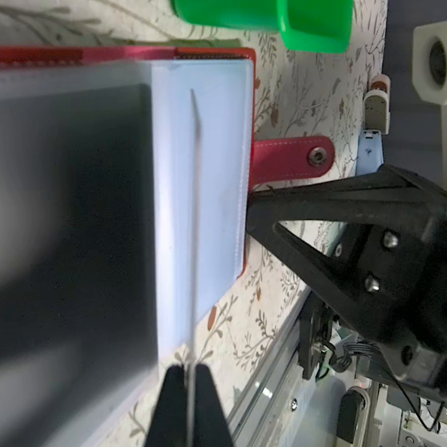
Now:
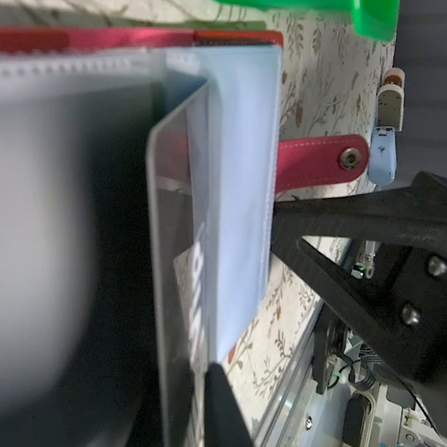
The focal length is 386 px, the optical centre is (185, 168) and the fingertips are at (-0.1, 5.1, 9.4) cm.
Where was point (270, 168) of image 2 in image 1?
[243, 158]
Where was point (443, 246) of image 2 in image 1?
[393, 222]
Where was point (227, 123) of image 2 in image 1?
[203, 120]
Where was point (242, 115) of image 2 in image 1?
[216, 114]
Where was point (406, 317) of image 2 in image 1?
[368, 286]
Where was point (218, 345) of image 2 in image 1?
[196, 309]
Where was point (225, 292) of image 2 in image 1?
[203, 263]
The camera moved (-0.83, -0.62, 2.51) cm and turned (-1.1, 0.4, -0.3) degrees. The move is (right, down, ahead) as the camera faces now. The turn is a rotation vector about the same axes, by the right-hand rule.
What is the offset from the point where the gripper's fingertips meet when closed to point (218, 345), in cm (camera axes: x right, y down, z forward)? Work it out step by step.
Match in image 1: (196, 309)
Lens distortion: small
Corrected for the turn = (196, 309) rotated by (1.1, -0.4, 0.3) degrees = (193, 301)
Shift in y = 301 - 345 = -44 px
Pixels from centre = 301 - 168 = 133 px
Depth = (focal length * move down - pixels from centre * move ahead) / shift = (386 * (-0.62) - 133 * 2.51) / (-44) = (-239.32 - 333.83) / (-44) = -573.15 / (-44) = 13.0 cm
Right of the camera ~ 1.1 cm
Down from the camera ~ 5.6 cm
From the fingertips = (right, down, depth) - fingertips = (1.1, 5.6, 13.0) - (-0.1, 5.1, 9.4) = (1.2, 0.5, 3.6) cm
Between the fingers? no
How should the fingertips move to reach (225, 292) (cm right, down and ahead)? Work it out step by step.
Match in image 1: (203, 263)
Lens distortion: small
Corrected for the turn = (203, 263) rotated by (1.1, -0.4, 0.3) degrees = (200, 255)
Shift in y = 255 - 292 = -37 px
Pixels from centre = 255 - 168 = 87 px
Depth = (focal length * move down - pixels from centre * move ahead) / shift = (386 * (-0.62) - 87 * 2.51) / (-37) = (-239.32 - 218.37) / (-37) = -457.69 / (-37) = 12.4 cm
Right of the camera ~ 1.3 cm
Down from the camera ~ 3.7 cm
From the fingertips = (right, down, depth) - fingertips = (1.3, 3.7, 12.4) - (-0.1, 5.1, 9.4) = (1.4, -1.4, 3.0) cm
Between the fingers? no
